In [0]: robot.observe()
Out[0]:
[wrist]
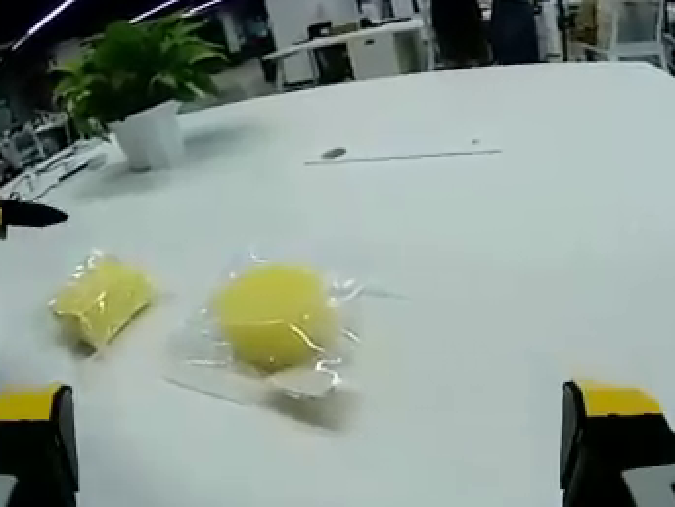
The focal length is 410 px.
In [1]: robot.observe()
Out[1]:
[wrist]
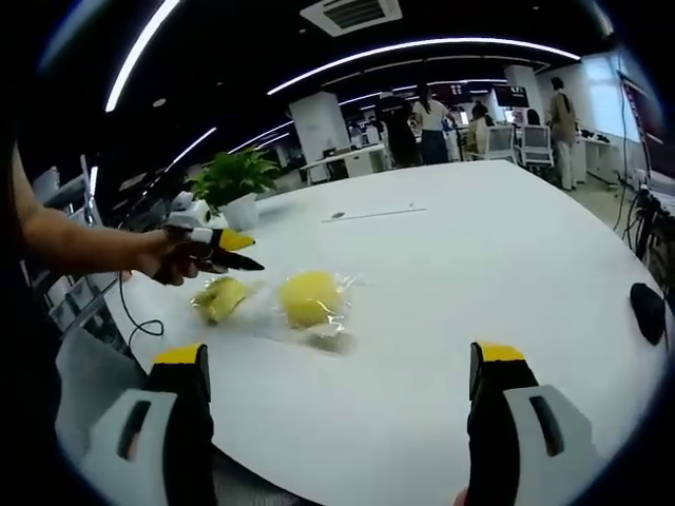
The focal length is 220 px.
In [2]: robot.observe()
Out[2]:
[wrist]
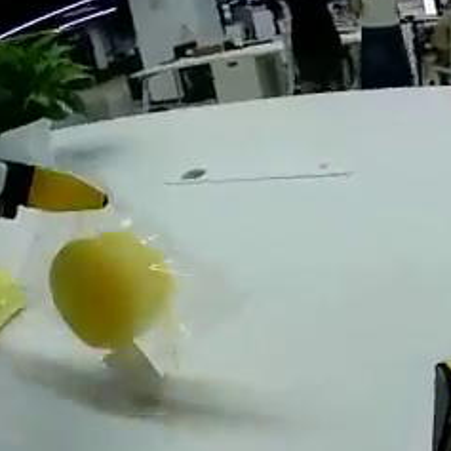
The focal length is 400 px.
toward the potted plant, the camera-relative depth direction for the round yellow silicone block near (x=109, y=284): farther
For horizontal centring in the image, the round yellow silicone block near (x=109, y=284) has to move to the right.
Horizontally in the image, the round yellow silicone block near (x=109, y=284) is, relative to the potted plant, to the right.
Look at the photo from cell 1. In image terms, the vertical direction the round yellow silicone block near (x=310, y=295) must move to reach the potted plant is up.
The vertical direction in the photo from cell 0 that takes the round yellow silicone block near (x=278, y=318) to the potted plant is up.
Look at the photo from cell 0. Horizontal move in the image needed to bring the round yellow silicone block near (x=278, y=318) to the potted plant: left.
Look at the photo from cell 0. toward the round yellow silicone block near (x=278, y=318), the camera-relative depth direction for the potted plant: closer
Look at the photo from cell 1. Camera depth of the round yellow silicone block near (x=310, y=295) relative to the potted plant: closer.
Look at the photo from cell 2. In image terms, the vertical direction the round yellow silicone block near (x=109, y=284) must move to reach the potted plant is up.
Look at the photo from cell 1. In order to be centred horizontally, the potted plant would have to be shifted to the right.
